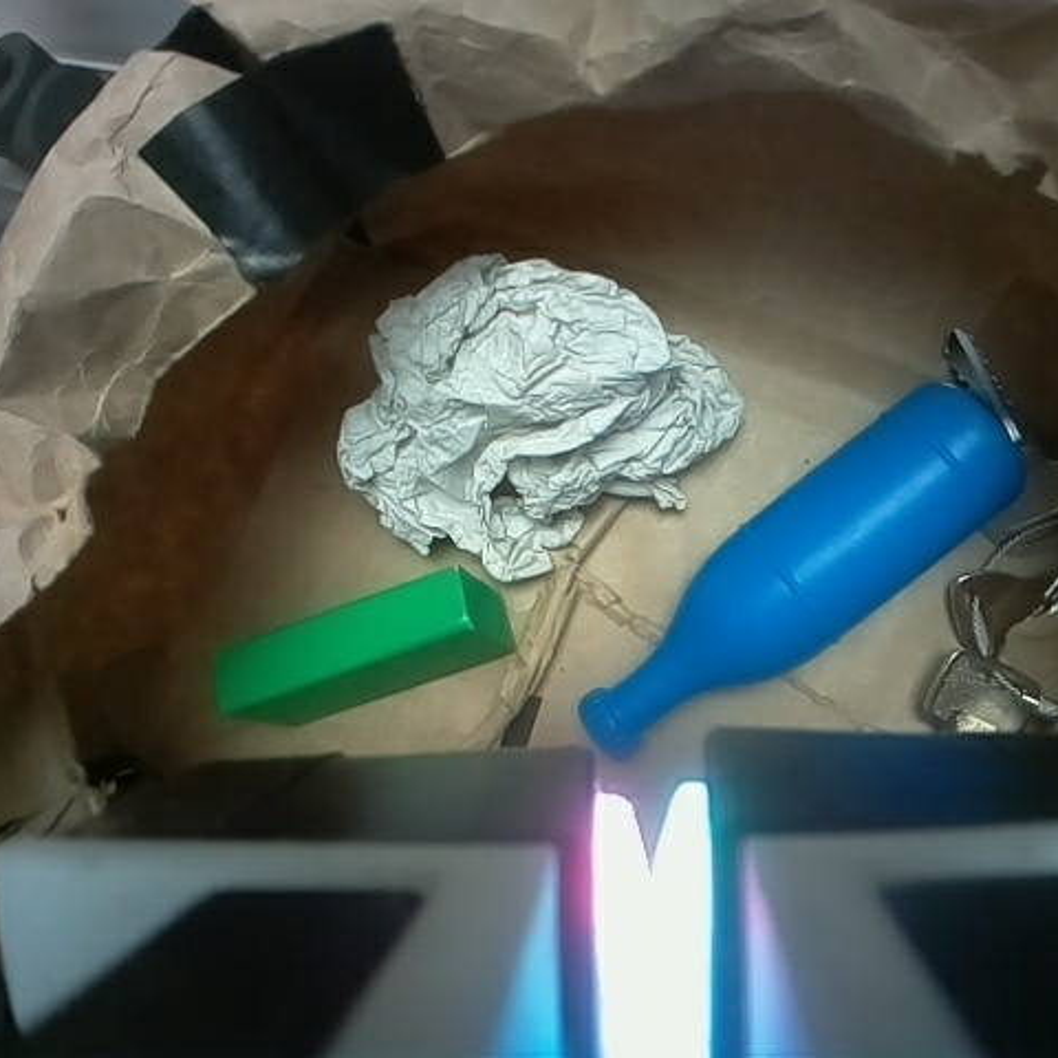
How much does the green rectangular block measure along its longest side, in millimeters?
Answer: approx. 68 millimetres
